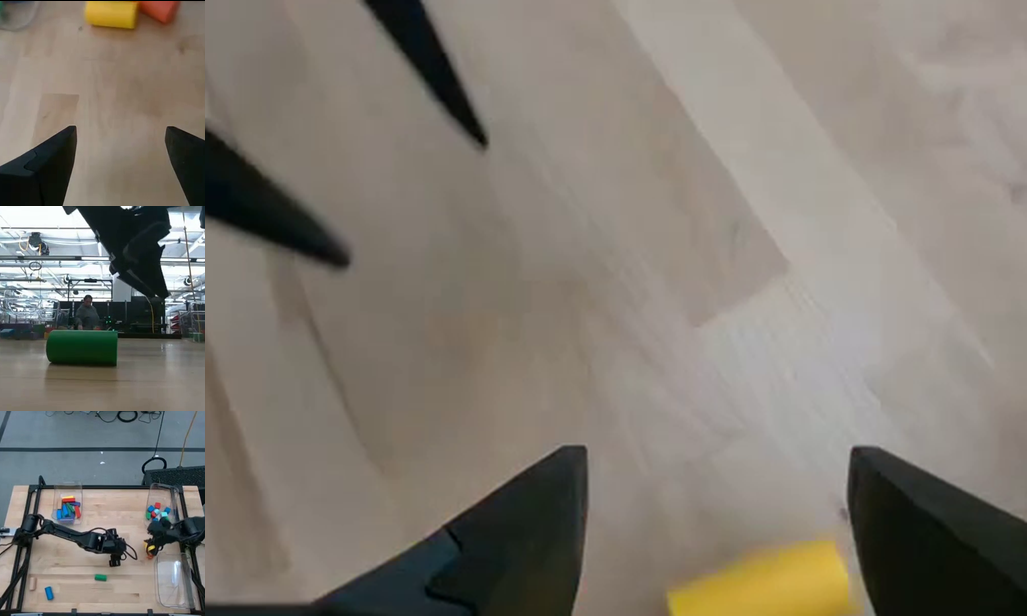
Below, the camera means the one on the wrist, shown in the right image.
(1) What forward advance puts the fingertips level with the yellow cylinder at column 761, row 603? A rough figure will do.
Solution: To be level with the yellow cylinder at column 761, row 603, the gripper must still advance 3 inches.
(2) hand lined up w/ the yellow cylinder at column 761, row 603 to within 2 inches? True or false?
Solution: false
